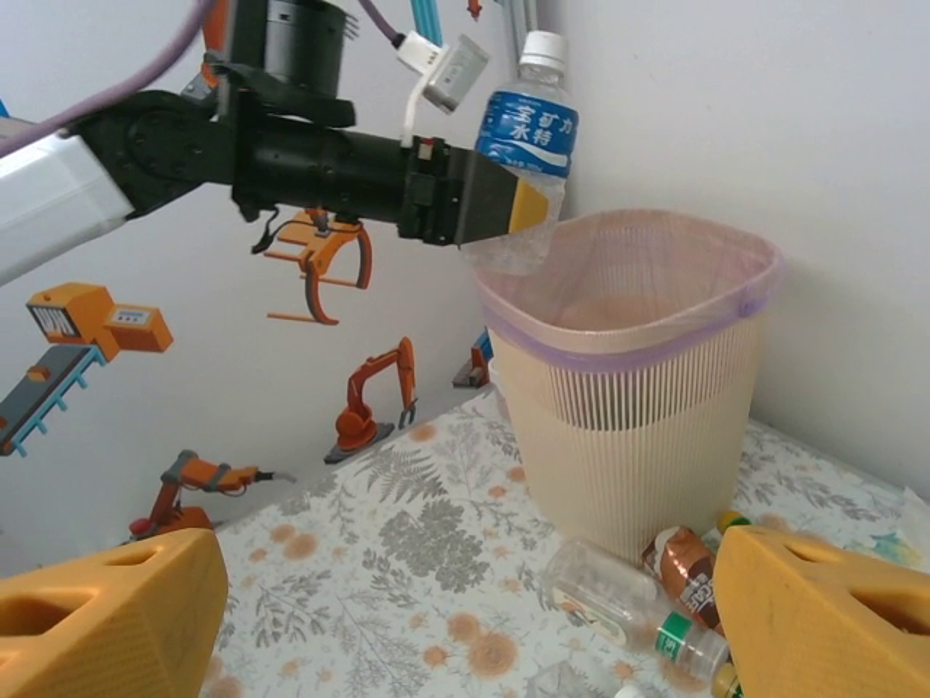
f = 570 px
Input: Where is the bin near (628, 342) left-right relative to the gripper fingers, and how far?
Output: Right 0.123 m
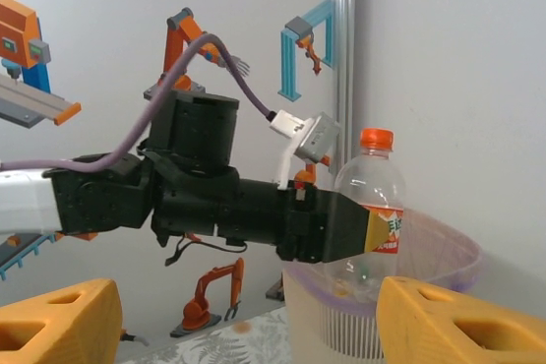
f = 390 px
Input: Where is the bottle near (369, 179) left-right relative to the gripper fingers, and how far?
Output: Right 0.111 m
